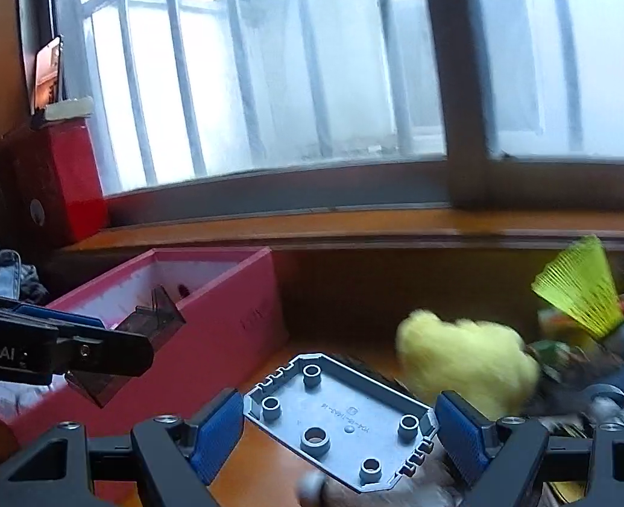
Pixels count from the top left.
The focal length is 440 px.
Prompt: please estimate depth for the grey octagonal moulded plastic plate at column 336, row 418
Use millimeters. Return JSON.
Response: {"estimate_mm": 144}

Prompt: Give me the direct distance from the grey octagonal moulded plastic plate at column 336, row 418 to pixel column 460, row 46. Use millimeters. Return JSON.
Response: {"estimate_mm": 387}

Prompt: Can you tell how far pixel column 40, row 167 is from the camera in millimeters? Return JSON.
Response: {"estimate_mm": 610}

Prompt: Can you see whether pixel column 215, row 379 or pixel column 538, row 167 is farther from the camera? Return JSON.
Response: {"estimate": "pixel column 538, row 167"}

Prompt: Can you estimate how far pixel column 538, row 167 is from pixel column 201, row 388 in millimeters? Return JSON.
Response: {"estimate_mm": 374}

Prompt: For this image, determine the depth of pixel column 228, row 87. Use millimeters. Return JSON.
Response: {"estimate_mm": 677}

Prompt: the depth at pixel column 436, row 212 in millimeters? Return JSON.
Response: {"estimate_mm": 443}

